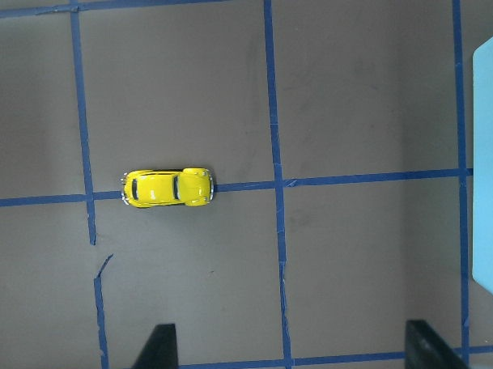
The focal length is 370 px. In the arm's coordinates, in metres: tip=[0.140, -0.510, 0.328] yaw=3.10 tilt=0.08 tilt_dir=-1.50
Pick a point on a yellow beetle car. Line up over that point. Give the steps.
Yellow beetle car: pixel (189, 186)
Going straight down, the gripper lands at: (273, 235)
Gap right in the picture ≈ -0.100 m
Gap up in the picture ≈ 0.066 m
Picture right, in the arm's axes = (cos(yaw), sin(yaw)) = (cos(3.10), sin(3.10)) = (-0.999, 0.042)
Picture up, in the arm's axes = (-sin(yaw), cos(yaw)) = (-0.042, -0.999)
Move = gap right × picture right + gap up × picture up = -0.100 × (-0.999, 0.042) + 0.066 × (-0.042, -0.999) = (0.097, -0.070) m
Target = tip + move = (0.140, -0.510) + (0.097, -0.070) = (0.237, -0.580) m
Length of the move = √(0.097² + (-0.070)²) = 0.120 m
Lined up before the move (within 0.02 m)? 0.120 ≥ 0.02, so no
